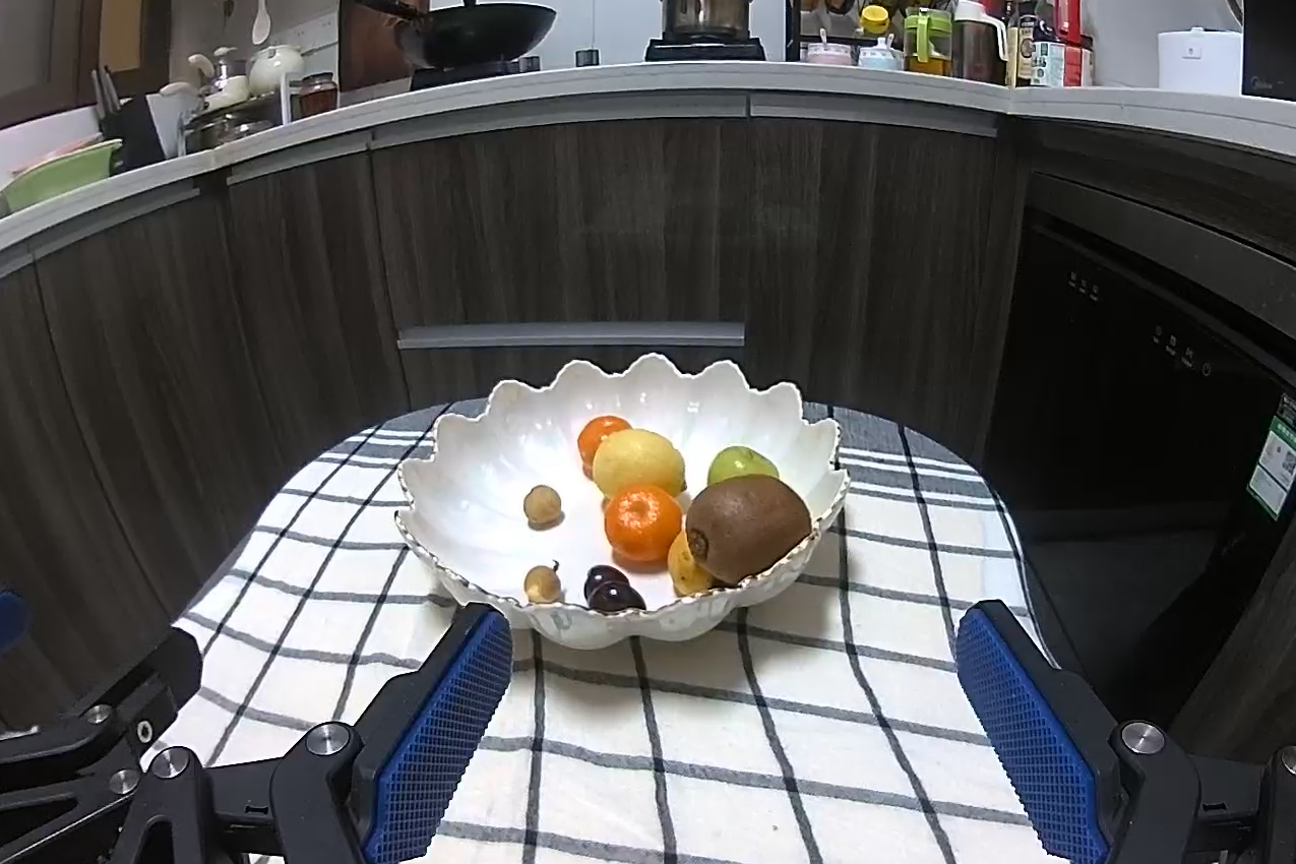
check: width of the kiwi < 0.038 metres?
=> no
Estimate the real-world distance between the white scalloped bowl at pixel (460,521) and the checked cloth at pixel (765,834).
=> About 0.276 metres, straight-line.
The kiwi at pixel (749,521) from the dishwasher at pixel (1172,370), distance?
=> The distance is about 0.449 metres.
